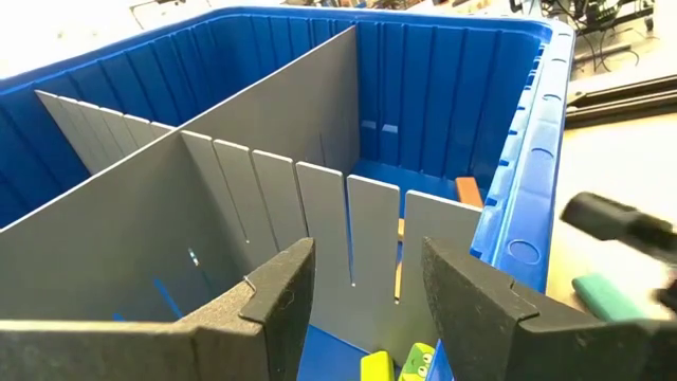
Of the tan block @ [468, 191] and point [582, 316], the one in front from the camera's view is point [582, 316].
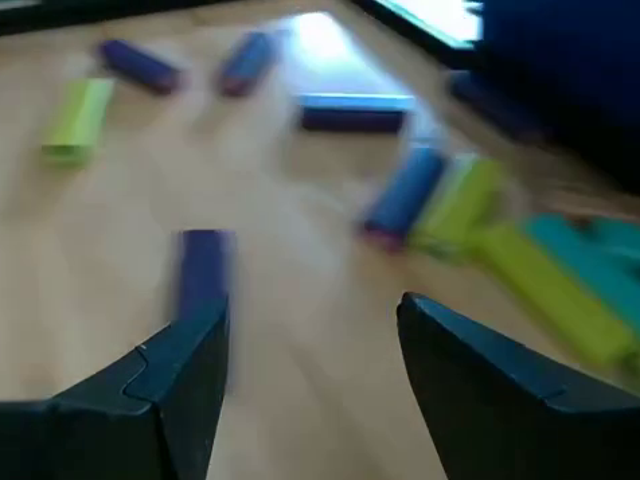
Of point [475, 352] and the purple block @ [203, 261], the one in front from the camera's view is point [475, 352].
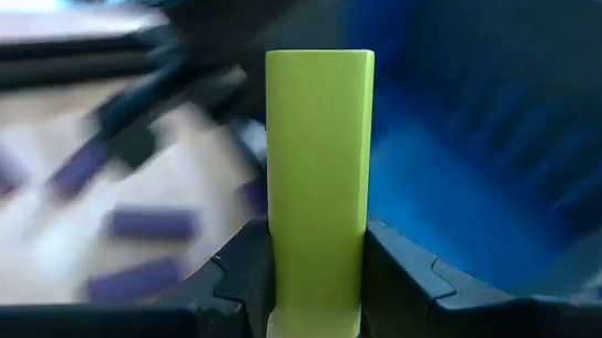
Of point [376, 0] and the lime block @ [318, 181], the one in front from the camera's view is the lime block @ [318, 181].
